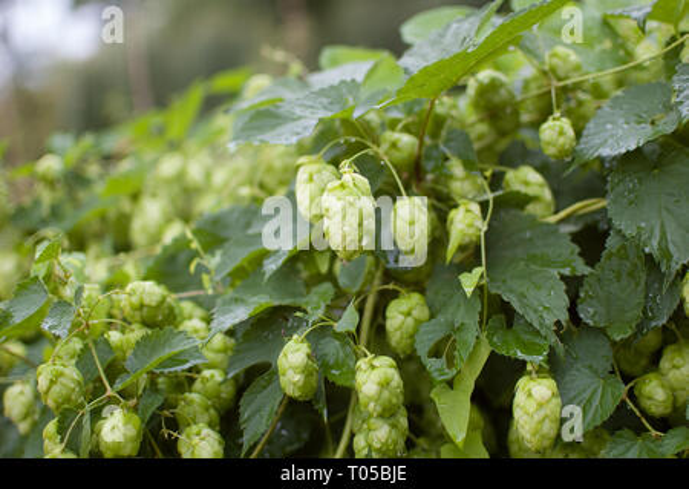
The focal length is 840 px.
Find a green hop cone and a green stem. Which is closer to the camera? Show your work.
Green hop cone: at (349, 215), depth ≈ 34.4 cm
Green stem: at (270, 429), depth ≈ 40.3 cm
Compare the depths: 34.4 < 40.3
Answer: green hop cone
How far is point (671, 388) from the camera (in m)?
0.37
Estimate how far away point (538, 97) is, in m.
0.46
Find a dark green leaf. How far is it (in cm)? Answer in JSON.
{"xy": [532, 267], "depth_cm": 39.2}
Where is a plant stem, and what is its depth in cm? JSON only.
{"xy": [423, 140], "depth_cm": 42.3}
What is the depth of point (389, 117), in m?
0.44
